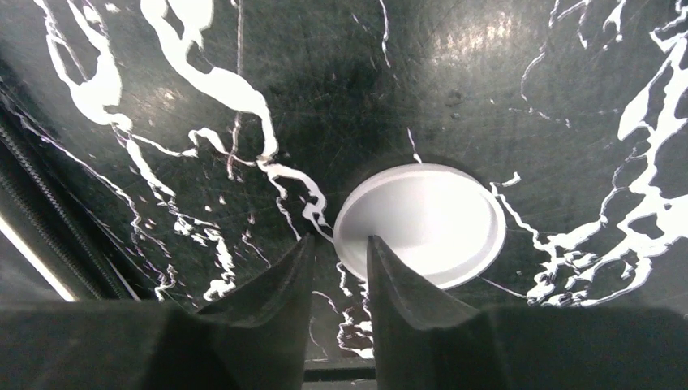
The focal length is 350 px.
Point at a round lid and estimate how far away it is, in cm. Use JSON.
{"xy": [421, 205], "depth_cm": 13.3}
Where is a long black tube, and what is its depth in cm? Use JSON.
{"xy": [84, 241], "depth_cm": 14.7}
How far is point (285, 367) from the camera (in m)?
0.076
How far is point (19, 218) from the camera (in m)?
0.127
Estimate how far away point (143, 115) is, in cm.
11.9
